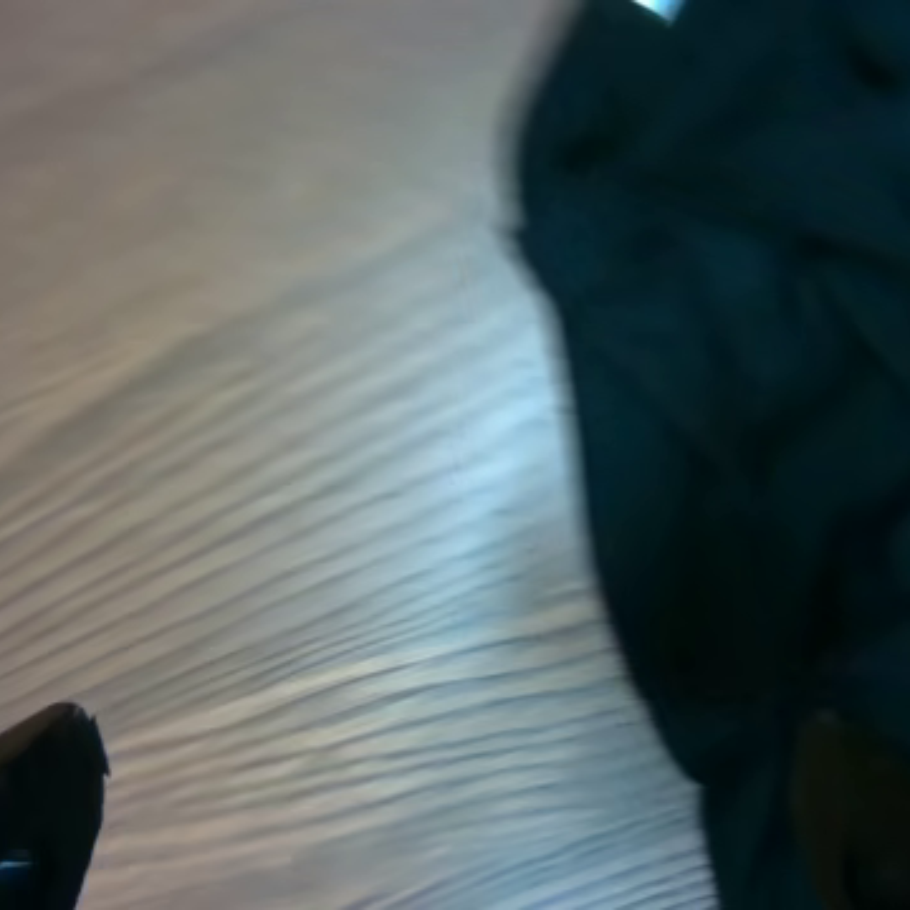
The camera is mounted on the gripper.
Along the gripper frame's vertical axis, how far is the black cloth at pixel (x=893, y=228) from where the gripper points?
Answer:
3.9 centimeters up
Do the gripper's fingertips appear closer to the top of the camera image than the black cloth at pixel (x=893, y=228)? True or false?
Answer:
false
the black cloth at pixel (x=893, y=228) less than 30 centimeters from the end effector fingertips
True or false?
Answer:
true
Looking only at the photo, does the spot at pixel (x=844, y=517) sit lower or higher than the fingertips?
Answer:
higher
